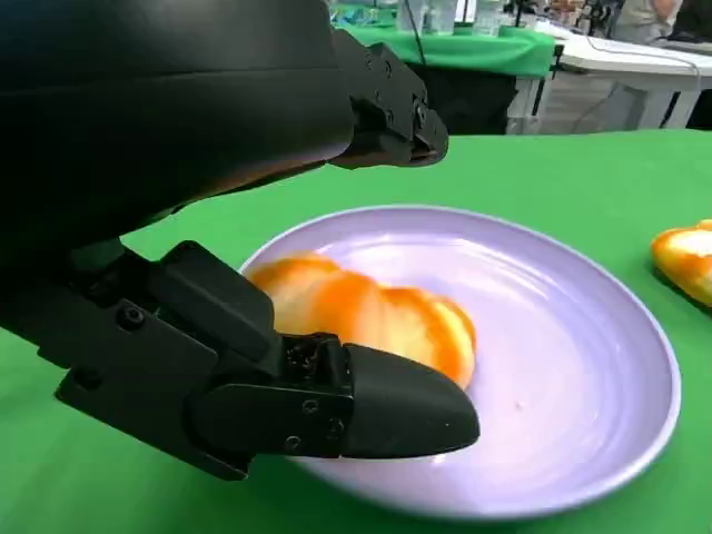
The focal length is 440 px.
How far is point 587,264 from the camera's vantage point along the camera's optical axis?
0.753ft

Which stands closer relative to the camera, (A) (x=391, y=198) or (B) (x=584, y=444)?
(B) (x=584, y=444)

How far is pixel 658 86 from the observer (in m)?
0.930

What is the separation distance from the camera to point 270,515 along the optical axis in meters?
0.137

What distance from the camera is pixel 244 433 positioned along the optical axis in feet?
0.289

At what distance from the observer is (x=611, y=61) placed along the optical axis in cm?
86.1

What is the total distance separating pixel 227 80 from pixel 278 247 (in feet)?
0.588

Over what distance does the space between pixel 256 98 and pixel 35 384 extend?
0.587 ft

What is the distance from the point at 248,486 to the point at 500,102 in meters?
0.857

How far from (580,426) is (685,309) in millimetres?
130

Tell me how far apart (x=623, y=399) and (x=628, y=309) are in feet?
0.162

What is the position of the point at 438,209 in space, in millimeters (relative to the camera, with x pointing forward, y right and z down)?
(276, 48, -37)

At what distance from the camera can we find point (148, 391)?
0.082 metres

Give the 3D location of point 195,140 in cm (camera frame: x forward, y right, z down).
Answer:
(6.2, -2.4, -1.8)

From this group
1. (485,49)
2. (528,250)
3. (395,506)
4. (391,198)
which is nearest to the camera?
(395,506)

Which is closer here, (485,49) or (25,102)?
(25,102)

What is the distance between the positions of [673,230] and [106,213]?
31.4 centimetres

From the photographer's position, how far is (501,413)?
17.0 cm

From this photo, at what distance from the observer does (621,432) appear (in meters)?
0.156

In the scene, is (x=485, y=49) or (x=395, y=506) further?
(x=485, y=49)

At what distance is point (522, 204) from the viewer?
362 mm

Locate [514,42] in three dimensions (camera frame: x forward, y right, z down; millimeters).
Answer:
(789, 277, -412)

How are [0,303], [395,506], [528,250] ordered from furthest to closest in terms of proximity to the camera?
[528,250] > [395,506] > [0,303]
